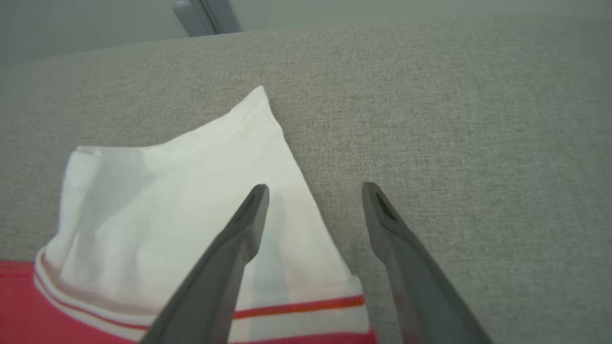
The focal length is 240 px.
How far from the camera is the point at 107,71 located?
165 mm

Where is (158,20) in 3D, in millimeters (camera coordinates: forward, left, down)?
(441, 281, -288)

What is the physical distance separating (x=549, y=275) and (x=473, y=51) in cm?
12.8

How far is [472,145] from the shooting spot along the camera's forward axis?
0.393 feet

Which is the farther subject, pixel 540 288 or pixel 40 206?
pixel 40 206

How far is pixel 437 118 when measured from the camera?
0.13 meters

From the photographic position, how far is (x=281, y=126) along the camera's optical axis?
133 mm

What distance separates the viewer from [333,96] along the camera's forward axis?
0.14 metres

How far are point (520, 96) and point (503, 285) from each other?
0.334 feet

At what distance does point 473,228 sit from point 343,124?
80 mm

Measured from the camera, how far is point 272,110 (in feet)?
0.45

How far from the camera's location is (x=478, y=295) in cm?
9.8

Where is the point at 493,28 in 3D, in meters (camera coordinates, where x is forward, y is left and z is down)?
(0.150, -0.125, -0.094)

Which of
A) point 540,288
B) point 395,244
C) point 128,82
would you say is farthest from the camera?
point 128,82

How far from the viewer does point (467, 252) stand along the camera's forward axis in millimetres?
103

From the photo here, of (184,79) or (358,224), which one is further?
(184,79)

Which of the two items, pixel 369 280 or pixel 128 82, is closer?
pixel 369 280

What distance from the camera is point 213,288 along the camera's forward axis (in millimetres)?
63

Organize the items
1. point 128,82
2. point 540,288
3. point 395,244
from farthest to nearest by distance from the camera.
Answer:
point 128,82 → point 540,288 → point 395,244

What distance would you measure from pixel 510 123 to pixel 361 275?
11.2 cm

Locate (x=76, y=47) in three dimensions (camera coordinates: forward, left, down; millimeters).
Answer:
(482, 491, -264)

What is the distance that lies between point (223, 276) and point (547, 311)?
0.434ft

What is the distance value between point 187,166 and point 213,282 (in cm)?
8.7
